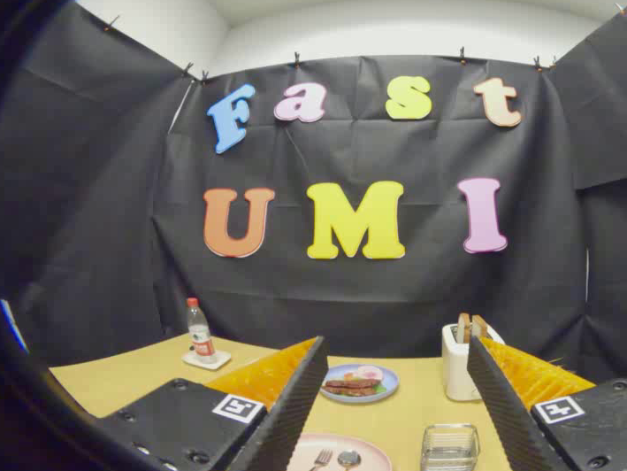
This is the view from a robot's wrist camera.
1. Does the yellow table near 405,421 sit beyond the 0.9 m mark from the camera? Answer in JSON.
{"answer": false}
2. What distance is there between the white toaster near 459,363 and the small bottle near 199,336? Report lengths in m. Roughly is fine. Answer in JSON.
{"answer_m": 0.66}
3. Need the farther of the small bottle near 199,336 and the white toaster near 459,363 from the camera. Answer in JSON.
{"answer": "small bottle"}
4. How much distance separates the camera from the spot at 348,127? Report lengths in m. Roughly is fine. Answer in JSON.
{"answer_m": 0.99}
5. The spot at 469,72 further away than the spot at 566,151? Answer in JSON.
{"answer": true}
6. Who's farther from the camera here, the spot at 289,341 or the spot at 457,274? Answer in JSON.
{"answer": "spot at 289,341"}
7. Check whether the distance from the camera to the spot at 302,130 is below 0.7 m. Answer in JSON.
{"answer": false}
